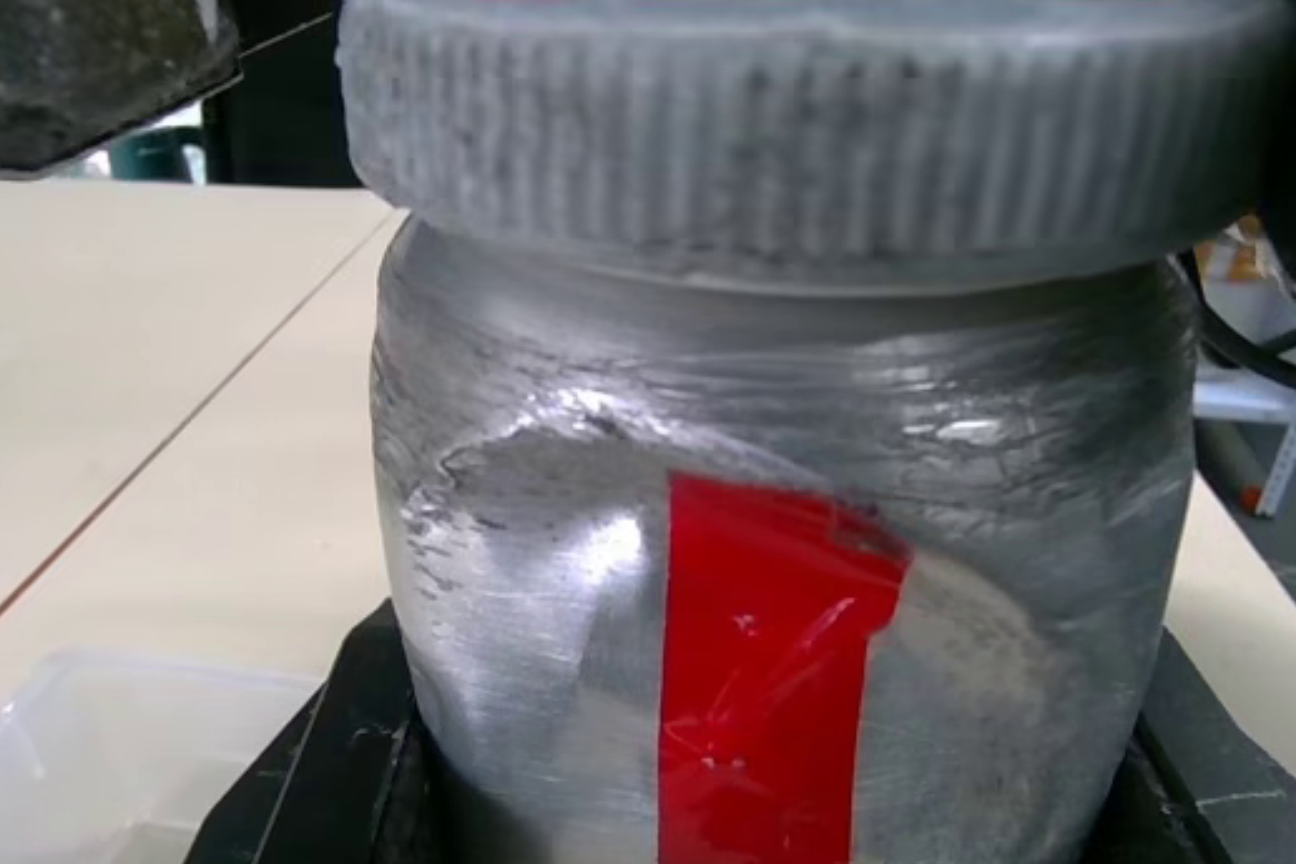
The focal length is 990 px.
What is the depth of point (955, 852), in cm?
6.0
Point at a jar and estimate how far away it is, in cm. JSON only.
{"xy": [772, 674], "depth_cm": 5.5}
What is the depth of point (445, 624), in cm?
6.1
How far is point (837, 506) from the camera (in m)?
0.05
